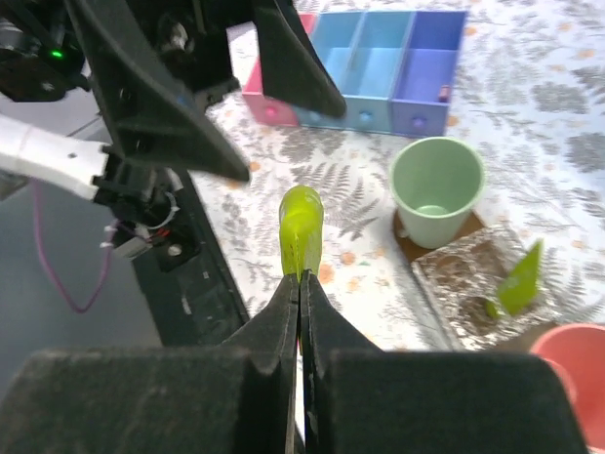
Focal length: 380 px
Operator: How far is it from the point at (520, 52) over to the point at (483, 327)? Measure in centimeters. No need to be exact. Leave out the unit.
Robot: 45
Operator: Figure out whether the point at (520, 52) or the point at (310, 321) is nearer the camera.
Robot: point at (310, 321)
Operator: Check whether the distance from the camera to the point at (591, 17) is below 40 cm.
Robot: No
